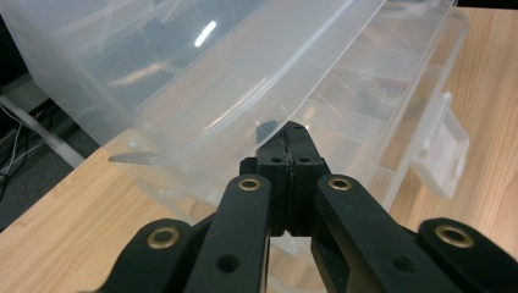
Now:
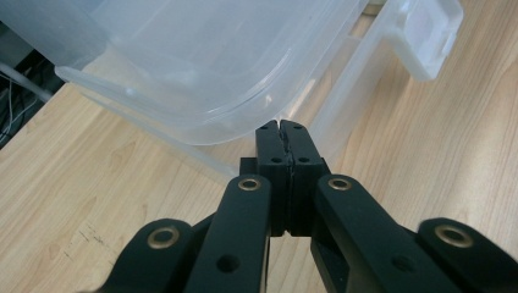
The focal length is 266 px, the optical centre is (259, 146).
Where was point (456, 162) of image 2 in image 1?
hidden
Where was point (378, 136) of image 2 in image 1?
hidden
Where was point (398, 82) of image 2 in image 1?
[413, 185]
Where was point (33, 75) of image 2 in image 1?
[43, 118]
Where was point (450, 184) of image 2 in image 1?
out of view
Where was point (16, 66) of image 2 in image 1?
[31, 111]
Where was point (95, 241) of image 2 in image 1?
out of view
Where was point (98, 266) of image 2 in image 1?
out of view
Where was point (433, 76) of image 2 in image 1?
[449, 195]
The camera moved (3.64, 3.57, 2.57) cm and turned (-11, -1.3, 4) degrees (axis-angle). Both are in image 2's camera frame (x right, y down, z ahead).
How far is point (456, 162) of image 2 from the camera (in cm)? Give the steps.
In image 1: hidden, so can't triangulate
Estimated depth ≈ 19.7 cm
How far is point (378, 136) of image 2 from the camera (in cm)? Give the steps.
In image 1: hidden, so can't triangulate
Estimated depth ≈ 22.2 cm
